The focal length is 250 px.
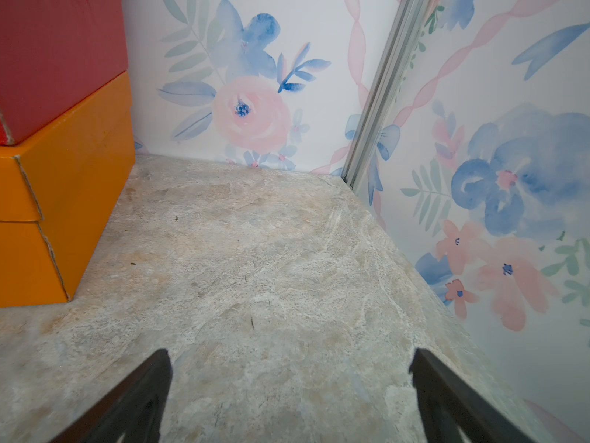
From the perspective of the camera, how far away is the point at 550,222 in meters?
0.252

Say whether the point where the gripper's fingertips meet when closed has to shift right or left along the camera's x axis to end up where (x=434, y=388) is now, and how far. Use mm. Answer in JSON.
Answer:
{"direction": "right", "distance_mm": 45}

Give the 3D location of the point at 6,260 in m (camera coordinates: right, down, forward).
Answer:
(-0.189, 0.024, 0.165)

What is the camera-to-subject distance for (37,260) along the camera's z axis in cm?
17.1

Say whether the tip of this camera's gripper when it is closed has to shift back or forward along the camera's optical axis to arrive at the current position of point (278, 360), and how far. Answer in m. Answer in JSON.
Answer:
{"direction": "forward", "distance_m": 0.107}

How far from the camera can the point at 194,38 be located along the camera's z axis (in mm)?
376

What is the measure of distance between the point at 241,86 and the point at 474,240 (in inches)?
16.44

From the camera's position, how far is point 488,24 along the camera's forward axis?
0.311 meters

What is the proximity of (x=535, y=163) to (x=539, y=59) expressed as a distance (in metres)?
0.102

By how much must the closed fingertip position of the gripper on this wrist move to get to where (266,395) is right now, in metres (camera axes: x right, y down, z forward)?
(-0.023, 0.067, 0.085)

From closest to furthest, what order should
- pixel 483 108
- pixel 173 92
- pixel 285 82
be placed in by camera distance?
pixel 483 108, pixel 173 92, pixel 285 82

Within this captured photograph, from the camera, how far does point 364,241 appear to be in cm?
36.7

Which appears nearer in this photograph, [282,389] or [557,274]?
[282,389]

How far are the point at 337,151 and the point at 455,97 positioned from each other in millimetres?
234

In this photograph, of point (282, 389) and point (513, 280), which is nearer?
point (282, 389)

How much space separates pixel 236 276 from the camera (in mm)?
261

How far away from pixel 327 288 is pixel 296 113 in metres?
0.329

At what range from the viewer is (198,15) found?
1.192 feet

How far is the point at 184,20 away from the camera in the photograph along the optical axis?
362 millimetres

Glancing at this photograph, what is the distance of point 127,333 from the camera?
0.630ft

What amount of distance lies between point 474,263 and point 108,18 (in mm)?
498

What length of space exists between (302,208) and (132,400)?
337 mm

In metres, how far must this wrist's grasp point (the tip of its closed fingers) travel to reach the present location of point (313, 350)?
0.133

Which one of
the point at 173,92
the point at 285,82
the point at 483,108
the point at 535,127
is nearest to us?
the point at 535,127

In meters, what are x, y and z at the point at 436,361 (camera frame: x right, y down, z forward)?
(0.048, 0.044, 0.082)

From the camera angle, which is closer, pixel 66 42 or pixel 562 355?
pixel 66 42

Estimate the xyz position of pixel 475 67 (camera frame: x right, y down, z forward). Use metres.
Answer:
(0.239, -0.190, 0.326)
